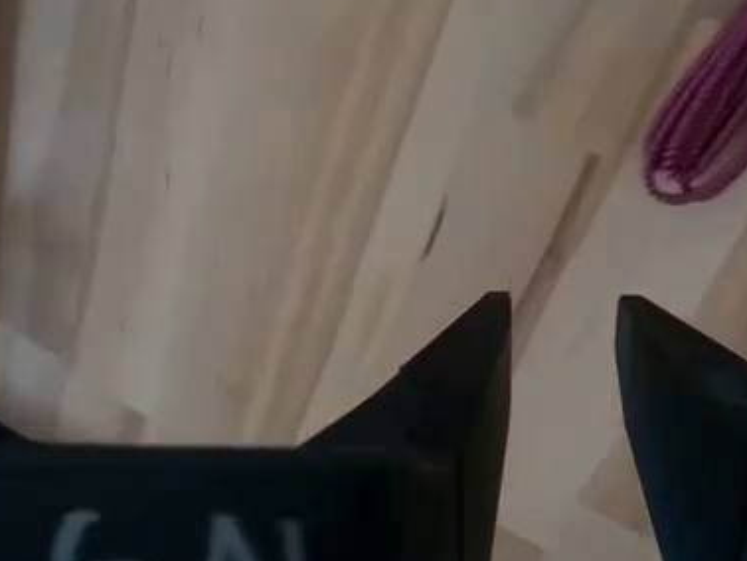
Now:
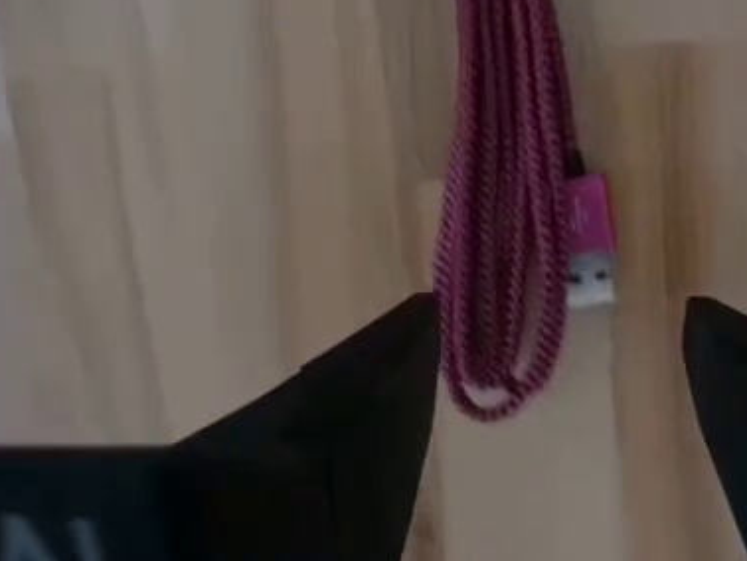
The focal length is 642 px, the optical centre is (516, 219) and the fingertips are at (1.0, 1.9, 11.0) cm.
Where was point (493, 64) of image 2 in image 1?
out of view
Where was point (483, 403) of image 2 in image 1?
[662, 189]
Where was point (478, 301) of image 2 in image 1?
[701, 119]
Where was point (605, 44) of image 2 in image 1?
out of view
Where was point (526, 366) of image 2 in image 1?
[703, 182]
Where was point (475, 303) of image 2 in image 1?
[698, 120]
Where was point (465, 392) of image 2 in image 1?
[654, 175]
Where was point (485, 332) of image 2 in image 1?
[692, 143]
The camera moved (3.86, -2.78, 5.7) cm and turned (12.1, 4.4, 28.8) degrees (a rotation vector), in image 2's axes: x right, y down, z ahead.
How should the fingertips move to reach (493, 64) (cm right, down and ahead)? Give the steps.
Match in image 1: out of view, so can't triangulate
Estimated depth: about 13.5 cm
Right of the camera = (x - centre x) * depth / focal length = (493 - 516) * 13.5 / 642 = -0.5 cm
Down from the camera = (y - centre y) * depth / focal length = (64 - 219) * 13.5 / 642 = -3.3 cm
From the fingertips = (right, down, depth) - fingertips = (-0.5, -3.3, 13.5) - (1.0, 1.9, 11.0) = (-1.5, -5.2, 2.5) cm
If I closed now, would that point be between the fingertips? no
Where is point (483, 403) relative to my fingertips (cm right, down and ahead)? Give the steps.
Match in image 1: (662, 189)
Lens distortion: small
Without the rotation = (662, 189) rotated by (-12.1, -4.4, -28.8) degrees = (614, 265)
Disparity in y = 265 - 403 = -138 px
Pixels from centre = 265 - 219 = 46 px
Depth = (focal length * move down - pixels from centre * move ahead) / disparity = (642 * (-2.78) - 46 * 5.7) / (-138) = (-1784.76 - 262.2) / (-138) = -2046.96 / (-138) = 14.8 cm
Right of the camera = (x - centre x) * depth / focal length = (483 - 516) * 14.8 / 642 = -0.8 cm
Down from the camera = (y - centre y) * depth / focal length = (403 - 219) * 14.8 / 642 = 4.2 cm
From the fingertips = (right, down, depth) - fingertips = (-0.8, 4.2, 14.8) - (1.0, 1.9, 11.0) = (-1.8, 2.3, 3.8) cm
If I closed now, would that point be between the fingertips? no
